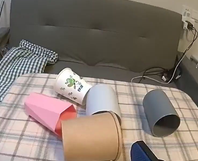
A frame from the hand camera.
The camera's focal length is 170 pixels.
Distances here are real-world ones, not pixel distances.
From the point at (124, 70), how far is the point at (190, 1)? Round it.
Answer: Around 75 cm
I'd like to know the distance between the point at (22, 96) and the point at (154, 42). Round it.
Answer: Around 90 cm
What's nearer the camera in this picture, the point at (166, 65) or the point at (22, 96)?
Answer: The point at (22, 96)
